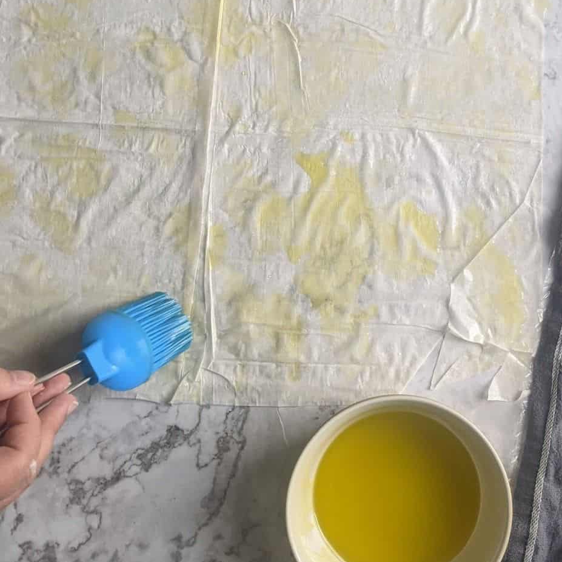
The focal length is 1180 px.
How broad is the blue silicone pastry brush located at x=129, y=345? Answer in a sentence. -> For the blue silicone pastry brush located at x=129, y=345, the width is 4.2 cm.
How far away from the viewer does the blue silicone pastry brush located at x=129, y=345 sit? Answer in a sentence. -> Looking through the camera, the blue silicone pastry brush located at x=129, y=345 is about 63.5 cm away.
